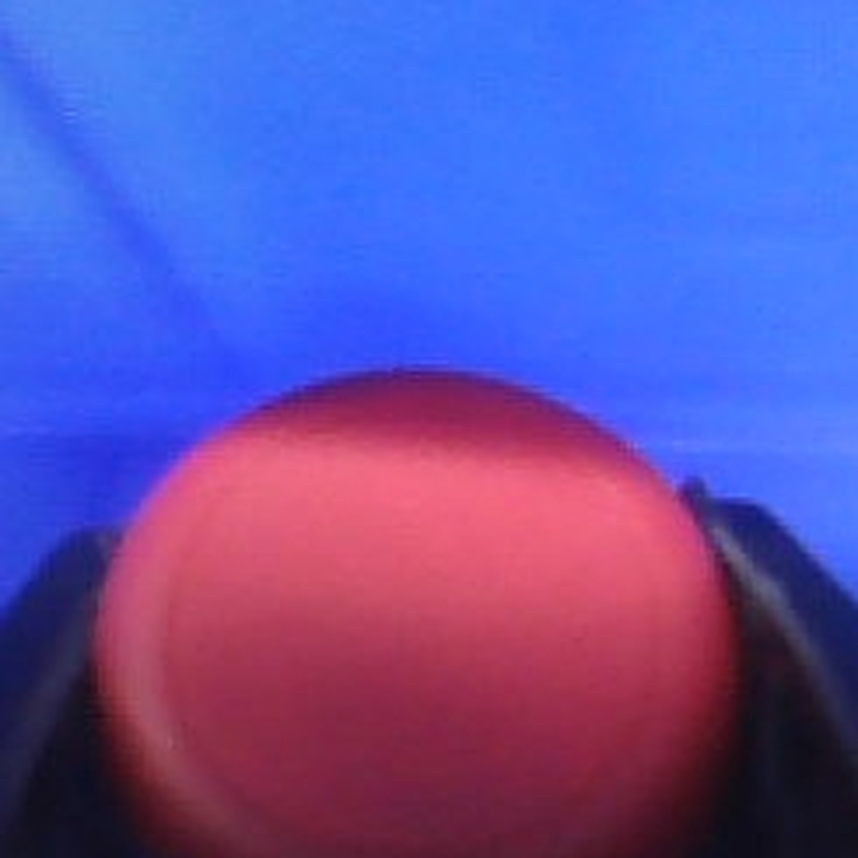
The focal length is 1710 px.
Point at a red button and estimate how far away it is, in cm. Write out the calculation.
Location: (418, 621)
Opposite edges: (121, 780), (719, 581)
Apparent span = √((719 - 121)² + (780 - 581)²) = 630 px
True span ≈ 3.4 cm
Depth = focal length × true span / apparent span = 1710 × 3.4 / 630 = 9.2 cm
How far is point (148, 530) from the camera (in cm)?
9.5
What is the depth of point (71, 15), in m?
0.106
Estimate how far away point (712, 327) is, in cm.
14.6
